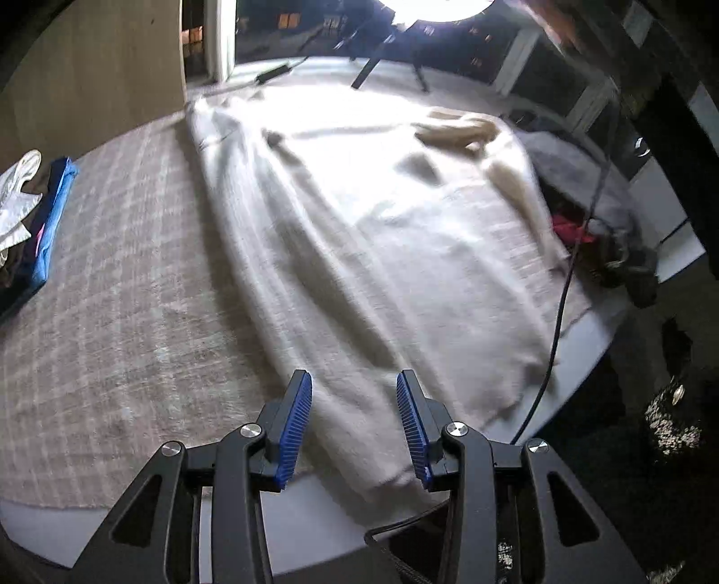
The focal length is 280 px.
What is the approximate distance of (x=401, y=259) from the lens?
0.862 feet

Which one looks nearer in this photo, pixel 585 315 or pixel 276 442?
pixel 276 442

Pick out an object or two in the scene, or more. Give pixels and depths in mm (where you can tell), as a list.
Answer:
- checked cloth (117,314)
- sweater (359,251): 257 mm

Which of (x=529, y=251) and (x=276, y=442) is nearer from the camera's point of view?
(x=276, y=442)

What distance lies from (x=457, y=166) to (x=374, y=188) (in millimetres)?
173

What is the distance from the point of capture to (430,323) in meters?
0.24

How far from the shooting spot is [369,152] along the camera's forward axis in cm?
33.3

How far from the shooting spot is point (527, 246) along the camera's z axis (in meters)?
0.32

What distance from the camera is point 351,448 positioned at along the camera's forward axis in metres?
0.19

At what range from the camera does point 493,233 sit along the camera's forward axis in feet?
1.03

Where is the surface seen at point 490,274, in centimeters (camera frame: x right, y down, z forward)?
(14.8, -3.1, 28.1)

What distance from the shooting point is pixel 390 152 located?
13.46 inches

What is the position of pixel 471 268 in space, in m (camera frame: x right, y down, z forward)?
(0.123, -0.036, 0.279)

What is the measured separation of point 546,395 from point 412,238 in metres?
0.23

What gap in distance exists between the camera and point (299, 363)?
21.2 centimetres

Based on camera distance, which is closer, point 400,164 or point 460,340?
point 460,340

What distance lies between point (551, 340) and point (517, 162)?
10.61 inches

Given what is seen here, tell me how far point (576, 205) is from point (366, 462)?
437 mm
